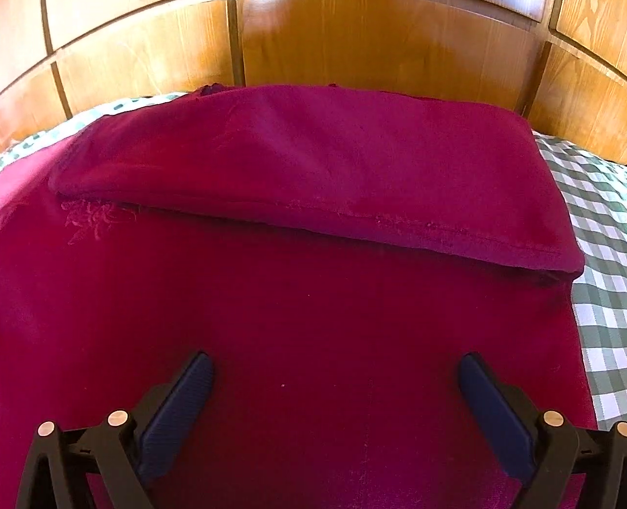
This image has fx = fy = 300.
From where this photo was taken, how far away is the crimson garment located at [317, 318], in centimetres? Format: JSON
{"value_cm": 11.5}
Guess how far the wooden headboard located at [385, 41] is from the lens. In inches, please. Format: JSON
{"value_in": 11.6}
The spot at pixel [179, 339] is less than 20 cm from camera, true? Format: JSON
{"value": true}
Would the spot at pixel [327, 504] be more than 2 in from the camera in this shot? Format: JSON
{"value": true}
